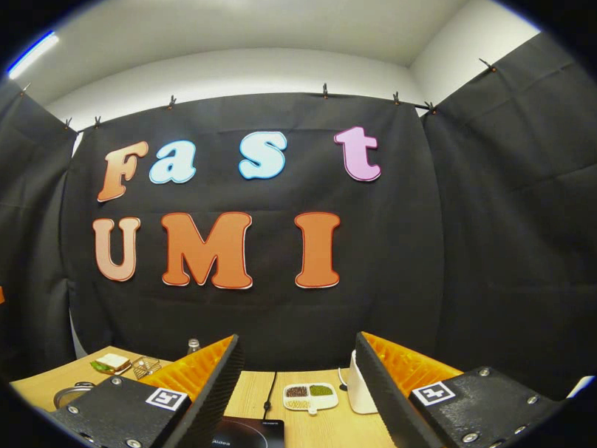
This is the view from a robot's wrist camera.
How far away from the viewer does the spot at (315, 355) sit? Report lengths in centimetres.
79 centimetres.
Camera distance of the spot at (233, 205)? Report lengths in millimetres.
858 millimetres.
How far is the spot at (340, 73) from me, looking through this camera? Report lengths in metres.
1.28 metres.
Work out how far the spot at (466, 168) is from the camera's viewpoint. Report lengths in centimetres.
79 centimetres.
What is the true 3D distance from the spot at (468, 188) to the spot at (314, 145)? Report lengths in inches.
27 inches.
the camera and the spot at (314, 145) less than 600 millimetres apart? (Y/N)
N.
